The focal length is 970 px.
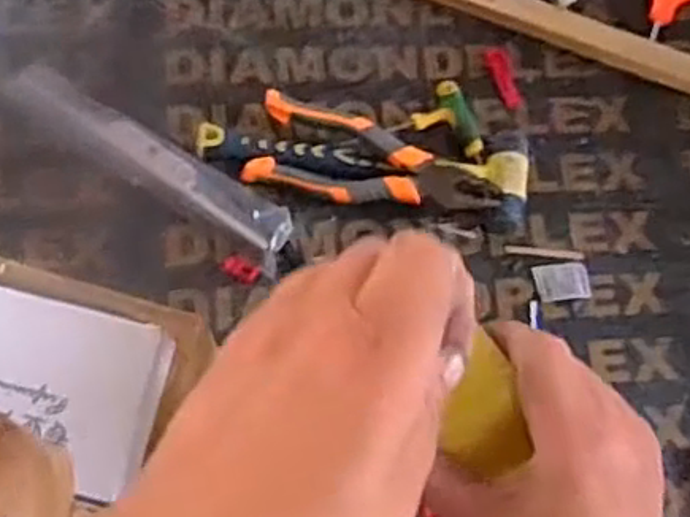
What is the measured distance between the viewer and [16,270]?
1.757ft

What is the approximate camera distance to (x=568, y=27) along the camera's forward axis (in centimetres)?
84.0

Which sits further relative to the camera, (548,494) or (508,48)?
(508,48)

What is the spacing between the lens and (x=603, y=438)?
1.193 feet

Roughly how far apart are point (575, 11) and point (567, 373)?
1.779 feet

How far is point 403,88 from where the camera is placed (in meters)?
0.82

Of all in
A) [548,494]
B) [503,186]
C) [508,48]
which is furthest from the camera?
[508,48]

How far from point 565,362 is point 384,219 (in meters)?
0.40

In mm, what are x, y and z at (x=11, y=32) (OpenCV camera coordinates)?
(-278, -187, 823)

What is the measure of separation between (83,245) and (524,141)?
1.158ft

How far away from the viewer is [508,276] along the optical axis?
759 mm

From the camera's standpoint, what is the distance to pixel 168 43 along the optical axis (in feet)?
2.69

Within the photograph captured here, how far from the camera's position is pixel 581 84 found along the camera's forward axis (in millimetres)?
830

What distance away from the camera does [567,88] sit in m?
0.83

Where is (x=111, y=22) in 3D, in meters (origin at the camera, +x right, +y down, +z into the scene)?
(-0.195, -0.196, 0.828)

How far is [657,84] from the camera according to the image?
0.81 m

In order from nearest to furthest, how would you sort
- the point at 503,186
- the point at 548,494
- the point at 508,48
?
the point at 548,494, the point at 503,186, the point at 508,48

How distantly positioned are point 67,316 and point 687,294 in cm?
49.2

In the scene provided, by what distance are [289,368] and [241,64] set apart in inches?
23.49

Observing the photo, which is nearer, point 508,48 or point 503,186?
point 503,186

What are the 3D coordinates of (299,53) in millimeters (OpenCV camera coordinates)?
(-39, -170, 827)

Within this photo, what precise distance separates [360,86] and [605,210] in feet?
0.73
